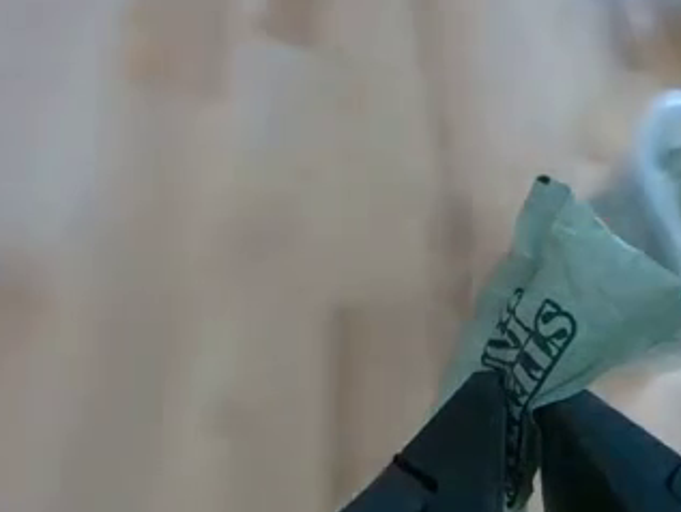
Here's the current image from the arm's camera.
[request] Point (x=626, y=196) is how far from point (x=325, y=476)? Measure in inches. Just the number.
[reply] 5.6
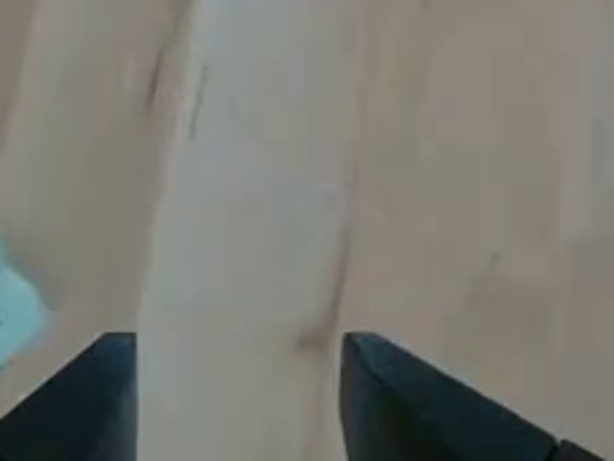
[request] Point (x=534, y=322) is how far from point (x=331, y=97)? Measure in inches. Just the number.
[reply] 2.7
